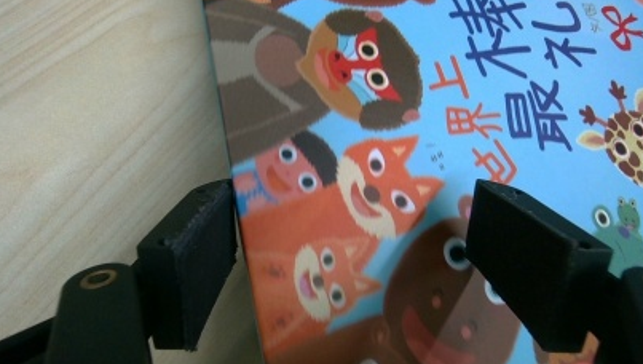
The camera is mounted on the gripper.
estimated depth of the surface at (69,162) (cm):
12
point-to-point distance the surface at (69,162)–the surface at (402,233) (cm):
11
line length the surface at (94,240) to the surface at (445,133) (cm):
12
the surface at (94,240) z-depth (cm):
12
